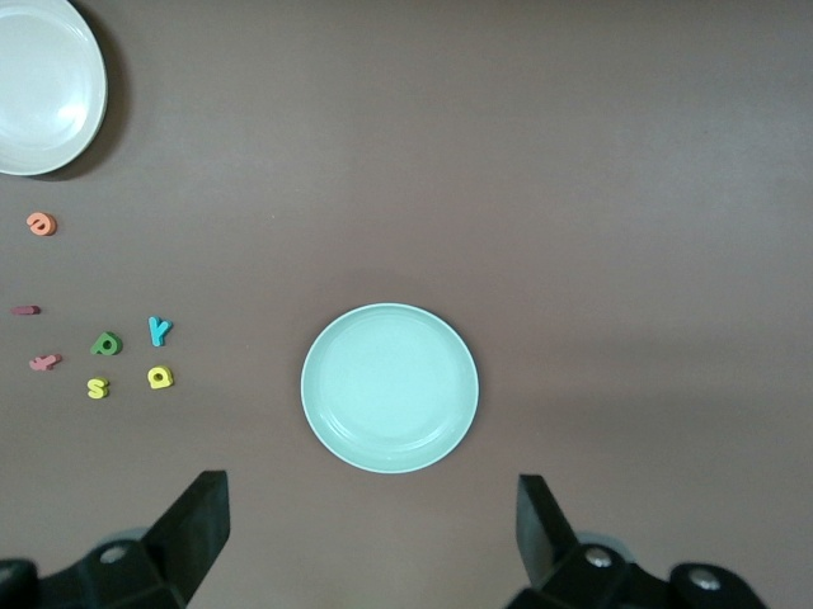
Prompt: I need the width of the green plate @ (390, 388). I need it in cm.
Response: around 19.9 centimeters

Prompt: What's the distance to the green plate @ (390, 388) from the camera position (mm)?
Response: around 566 millimeters

